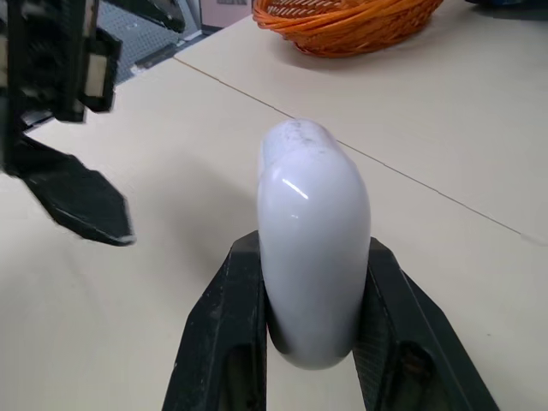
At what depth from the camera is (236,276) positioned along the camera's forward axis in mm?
68

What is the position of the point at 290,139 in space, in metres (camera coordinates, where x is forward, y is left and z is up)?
(0.073, -0.003, 0.015)

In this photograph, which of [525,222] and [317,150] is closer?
[317,150]

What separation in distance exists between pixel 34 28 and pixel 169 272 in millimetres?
170

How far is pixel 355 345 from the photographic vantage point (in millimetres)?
74

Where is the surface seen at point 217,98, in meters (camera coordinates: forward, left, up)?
(0.447, 0.079, 0.146)

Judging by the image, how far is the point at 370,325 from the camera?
66mm

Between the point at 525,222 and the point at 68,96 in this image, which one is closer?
the point at 68,96

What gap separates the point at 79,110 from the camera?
155 mm

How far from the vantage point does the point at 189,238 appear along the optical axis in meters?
0.270

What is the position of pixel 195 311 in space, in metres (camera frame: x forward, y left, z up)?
(0.062, 0.015, -0.019)

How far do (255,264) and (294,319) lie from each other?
0.047 feet

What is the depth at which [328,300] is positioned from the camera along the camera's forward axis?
62mm

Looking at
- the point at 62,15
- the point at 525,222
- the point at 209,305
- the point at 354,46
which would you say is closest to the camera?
the point at 209,305

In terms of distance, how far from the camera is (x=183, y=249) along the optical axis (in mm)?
263

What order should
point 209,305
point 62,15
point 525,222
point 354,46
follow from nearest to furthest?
point 209,305
point 62,15
point 525,222
point 354,46

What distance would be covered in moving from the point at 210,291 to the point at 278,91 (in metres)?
0.391

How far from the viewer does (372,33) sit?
15.81 inches

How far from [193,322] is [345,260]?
0.030 metres

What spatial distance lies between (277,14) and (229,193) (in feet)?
1.203

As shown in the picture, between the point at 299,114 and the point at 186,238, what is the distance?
0.190 meters

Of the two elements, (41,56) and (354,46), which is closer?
(41,56)

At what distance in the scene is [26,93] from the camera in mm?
140
